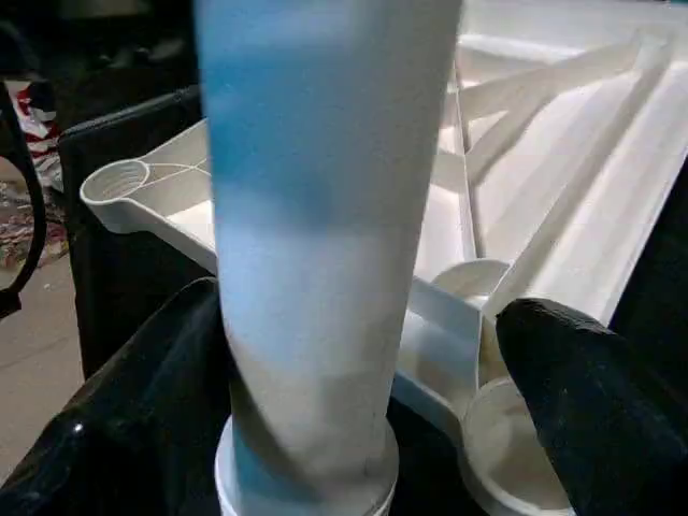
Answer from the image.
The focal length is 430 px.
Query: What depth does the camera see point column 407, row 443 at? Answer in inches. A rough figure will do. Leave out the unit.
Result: 9
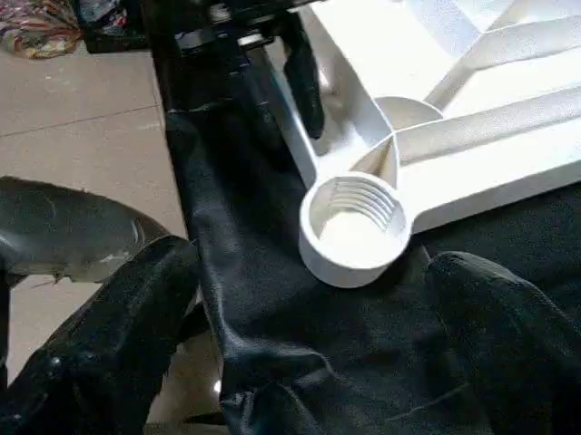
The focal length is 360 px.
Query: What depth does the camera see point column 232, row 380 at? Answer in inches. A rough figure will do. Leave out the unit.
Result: 7
